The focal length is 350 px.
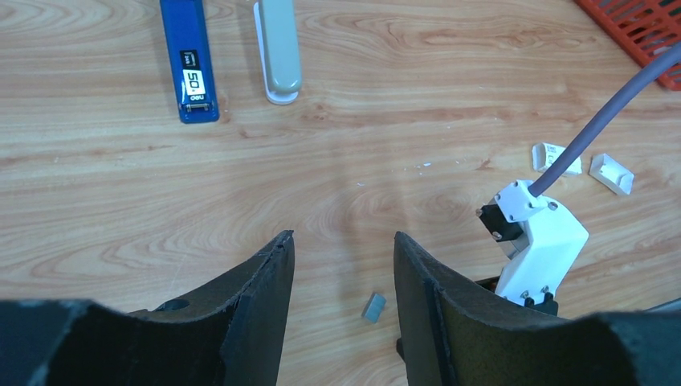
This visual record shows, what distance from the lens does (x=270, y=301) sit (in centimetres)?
9.6

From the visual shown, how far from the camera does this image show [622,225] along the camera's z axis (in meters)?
0.44

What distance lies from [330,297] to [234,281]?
9.01 inches

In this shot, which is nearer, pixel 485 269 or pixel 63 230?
pixel 63 230

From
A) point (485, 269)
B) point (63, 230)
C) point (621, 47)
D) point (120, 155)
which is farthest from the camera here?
point (621, 47)

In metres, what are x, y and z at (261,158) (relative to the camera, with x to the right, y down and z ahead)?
(-0.077, -0.034, 0.313)

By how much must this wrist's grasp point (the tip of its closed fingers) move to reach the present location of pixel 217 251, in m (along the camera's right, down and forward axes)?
(-0.106, 0.028, 0.138)

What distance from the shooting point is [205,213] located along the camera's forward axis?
0.29 m

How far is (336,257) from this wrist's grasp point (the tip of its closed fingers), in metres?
0.17

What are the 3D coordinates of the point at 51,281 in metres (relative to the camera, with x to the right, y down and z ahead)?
(-0.214, 0.062, 0.249)

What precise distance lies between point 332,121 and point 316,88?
37 millimetres

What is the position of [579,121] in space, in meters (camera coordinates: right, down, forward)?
(0.305, -0.097, 0.451)

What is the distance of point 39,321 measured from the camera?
0.106 feet

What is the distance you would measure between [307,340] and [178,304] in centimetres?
24.4

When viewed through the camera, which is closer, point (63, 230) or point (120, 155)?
point (63, 230)

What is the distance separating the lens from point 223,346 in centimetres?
6.0

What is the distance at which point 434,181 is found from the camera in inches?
14.36

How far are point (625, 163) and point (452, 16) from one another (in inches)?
12.11

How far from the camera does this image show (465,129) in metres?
0.39

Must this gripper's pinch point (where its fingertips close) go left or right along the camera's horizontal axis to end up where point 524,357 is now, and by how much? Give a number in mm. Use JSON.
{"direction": "right", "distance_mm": 26}

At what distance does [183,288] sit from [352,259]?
0.473 ft

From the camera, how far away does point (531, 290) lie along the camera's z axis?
221mm

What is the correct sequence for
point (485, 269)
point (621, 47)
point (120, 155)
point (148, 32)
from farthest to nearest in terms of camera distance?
point (621, 47) → point (485, 269) → point (148, 32) → point (120, 155)

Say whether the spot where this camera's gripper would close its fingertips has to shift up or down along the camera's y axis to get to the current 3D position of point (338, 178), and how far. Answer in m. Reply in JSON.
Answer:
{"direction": "up", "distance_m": 0.034}

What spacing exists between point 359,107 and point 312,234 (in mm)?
138

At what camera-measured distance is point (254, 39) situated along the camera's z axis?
0.33 m
